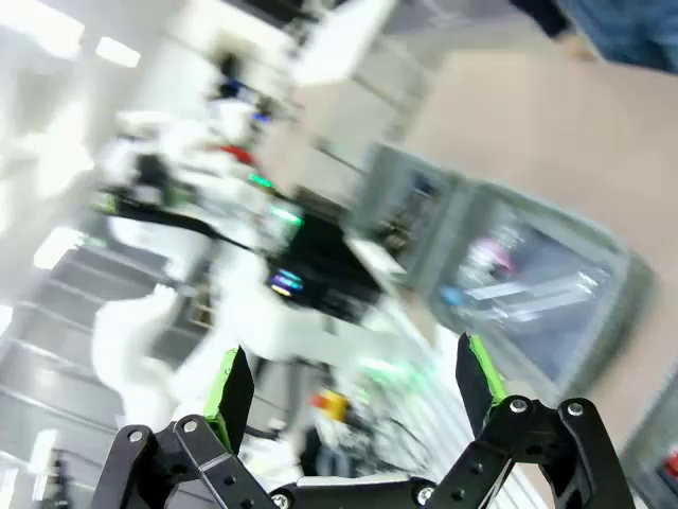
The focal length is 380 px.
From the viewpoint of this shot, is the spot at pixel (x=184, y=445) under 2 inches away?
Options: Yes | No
No
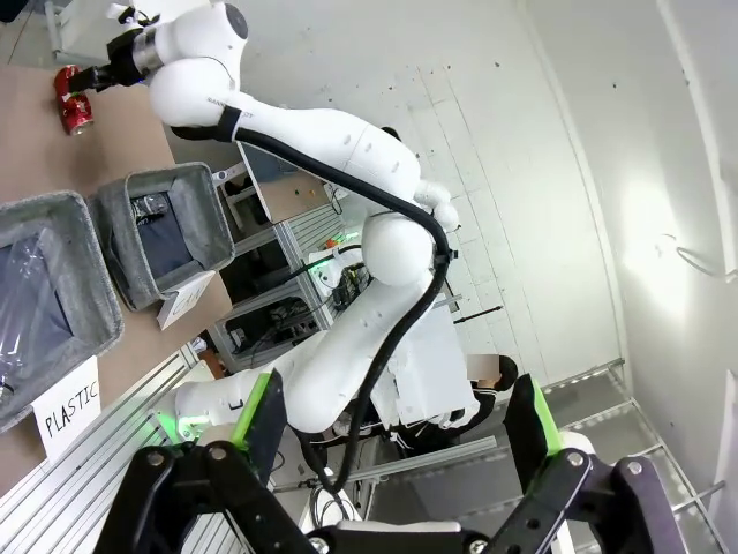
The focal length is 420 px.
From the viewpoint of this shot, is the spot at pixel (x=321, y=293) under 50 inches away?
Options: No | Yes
No
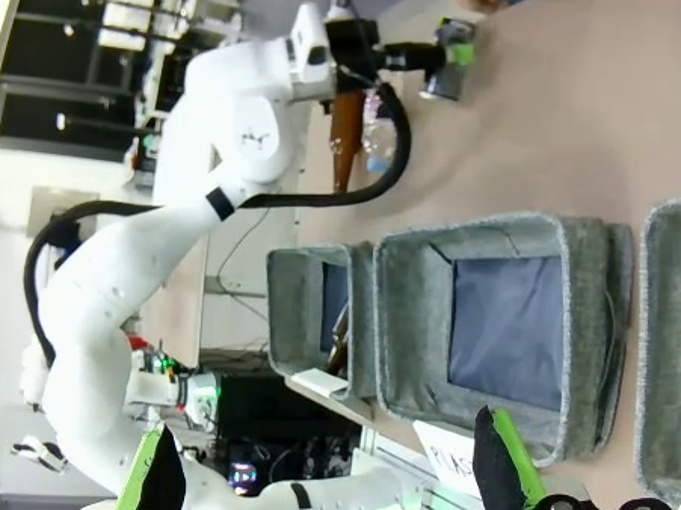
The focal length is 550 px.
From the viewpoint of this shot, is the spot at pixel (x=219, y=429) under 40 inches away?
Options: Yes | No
No
